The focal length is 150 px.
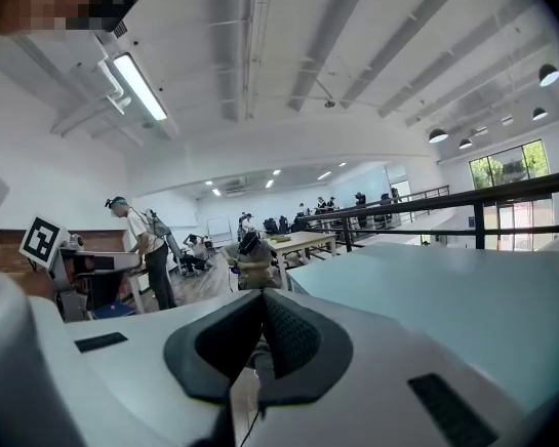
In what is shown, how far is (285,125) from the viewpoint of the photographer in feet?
10.61

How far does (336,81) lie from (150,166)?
14.852ft

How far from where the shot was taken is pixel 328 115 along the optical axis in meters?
3.49

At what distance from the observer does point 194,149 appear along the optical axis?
2.80 metres

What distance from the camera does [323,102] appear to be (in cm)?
306.0

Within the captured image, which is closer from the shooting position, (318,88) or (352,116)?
(318,88)

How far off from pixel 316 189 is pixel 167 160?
15.242 feet

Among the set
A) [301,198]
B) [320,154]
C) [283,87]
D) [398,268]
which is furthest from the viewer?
[301,198]

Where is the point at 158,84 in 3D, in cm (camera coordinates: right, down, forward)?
(-180.9, -211.3, 140.1)

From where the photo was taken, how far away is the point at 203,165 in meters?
2.85

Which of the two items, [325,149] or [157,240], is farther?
[325,149]

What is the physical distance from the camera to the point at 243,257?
178.7 cm

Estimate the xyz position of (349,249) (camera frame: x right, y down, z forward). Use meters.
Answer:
(0.874, 0.332, 1.867)

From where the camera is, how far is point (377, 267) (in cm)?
73.4

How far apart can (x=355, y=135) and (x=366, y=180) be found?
2349 millimetres

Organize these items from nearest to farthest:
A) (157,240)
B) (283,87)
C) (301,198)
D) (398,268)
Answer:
1. (398,268)
2. (157,240)
3. (283,87)
4. (301,198)

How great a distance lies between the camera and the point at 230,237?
5.01 meters

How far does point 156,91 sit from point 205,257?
3954 mm

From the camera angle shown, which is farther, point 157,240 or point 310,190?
point 310,190

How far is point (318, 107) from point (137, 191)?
4718mm

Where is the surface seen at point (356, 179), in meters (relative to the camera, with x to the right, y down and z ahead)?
(2.924, -1.604, 5.436)

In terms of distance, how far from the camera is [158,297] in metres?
1.64

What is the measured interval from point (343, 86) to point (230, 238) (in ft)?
17.51
